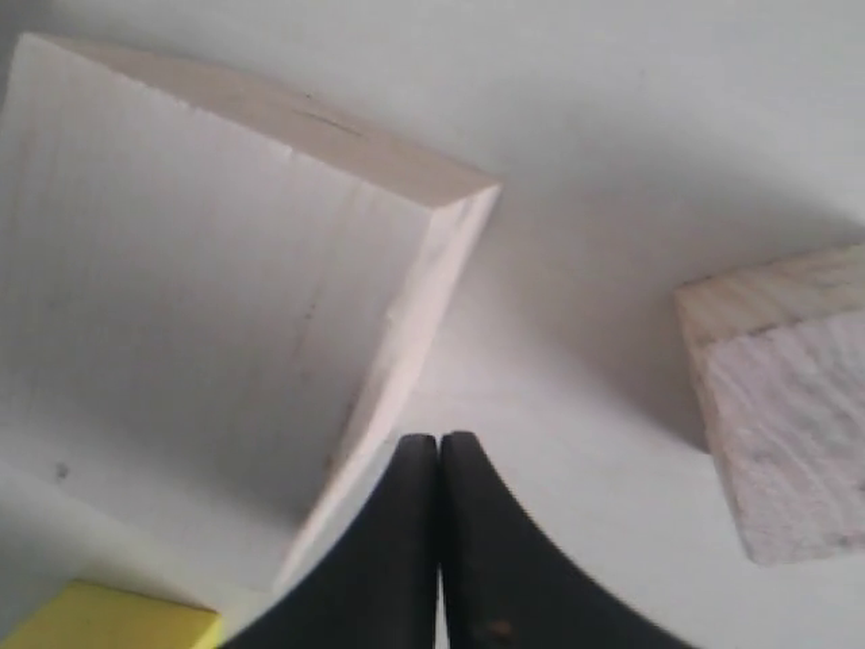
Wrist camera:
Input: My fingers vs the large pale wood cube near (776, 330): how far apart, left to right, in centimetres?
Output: right 6.2 cm
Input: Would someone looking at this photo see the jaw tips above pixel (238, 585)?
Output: yes
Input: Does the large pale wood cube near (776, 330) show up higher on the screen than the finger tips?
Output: yes
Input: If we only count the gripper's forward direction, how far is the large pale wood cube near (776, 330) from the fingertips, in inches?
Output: 0.5 in
